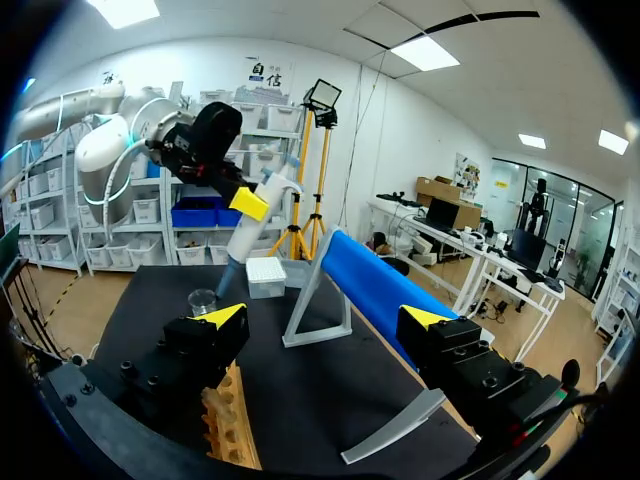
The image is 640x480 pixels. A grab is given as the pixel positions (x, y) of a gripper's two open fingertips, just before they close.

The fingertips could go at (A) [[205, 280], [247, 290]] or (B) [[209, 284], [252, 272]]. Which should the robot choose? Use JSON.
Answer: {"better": "B", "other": "slips"}

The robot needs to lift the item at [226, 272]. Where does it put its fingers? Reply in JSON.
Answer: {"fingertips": [[221, 273], [239, 285]]}

